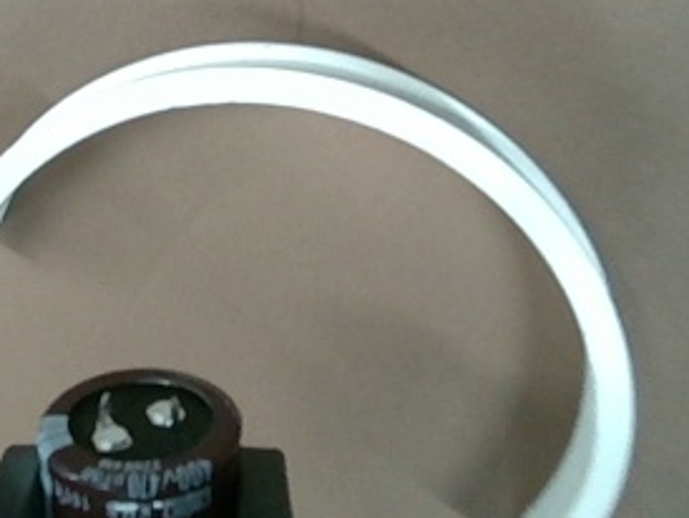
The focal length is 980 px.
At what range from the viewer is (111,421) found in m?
0.15

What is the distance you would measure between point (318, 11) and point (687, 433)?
13.2 centimetres

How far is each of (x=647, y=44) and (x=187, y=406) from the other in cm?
12.0

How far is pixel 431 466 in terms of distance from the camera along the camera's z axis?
257 mm

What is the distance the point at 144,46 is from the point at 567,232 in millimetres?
99

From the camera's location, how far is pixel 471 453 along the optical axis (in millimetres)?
254

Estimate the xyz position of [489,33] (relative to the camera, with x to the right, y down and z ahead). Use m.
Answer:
(0.030, -0.047, 0.206)

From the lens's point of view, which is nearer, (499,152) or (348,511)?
(499,152)

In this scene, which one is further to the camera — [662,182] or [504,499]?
[504,499]

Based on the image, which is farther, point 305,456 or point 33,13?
point 305,456

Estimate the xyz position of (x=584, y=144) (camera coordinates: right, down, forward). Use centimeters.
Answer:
(5.0, -2.5, 21.5)

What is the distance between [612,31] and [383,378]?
98mm

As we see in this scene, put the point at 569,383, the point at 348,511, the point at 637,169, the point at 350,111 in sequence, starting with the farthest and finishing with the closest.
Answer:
the point at 348,511 → the point at 569,383 → the point at 637,169 → the point at 350,111

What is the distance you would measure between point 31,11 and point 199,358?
0.10m

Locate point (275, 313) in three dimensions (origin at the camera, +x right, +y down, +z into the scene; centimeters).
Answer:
(-1.7, 1.3, 24.1)

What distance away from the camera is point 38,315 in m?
0.25

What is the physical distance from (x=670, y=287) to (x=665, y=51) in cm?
5.4

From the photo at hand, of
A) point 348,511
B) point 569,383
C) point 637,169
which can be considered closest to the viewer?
point 637,169

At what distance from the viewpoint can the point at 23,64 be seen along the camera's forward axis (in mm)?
218

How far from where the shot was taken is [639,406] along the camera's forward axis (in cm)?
24.4

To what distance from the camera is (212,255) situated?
235mm

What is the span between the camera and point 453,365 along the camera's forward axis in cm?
24.3

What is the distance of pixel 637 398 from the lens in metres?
0.24
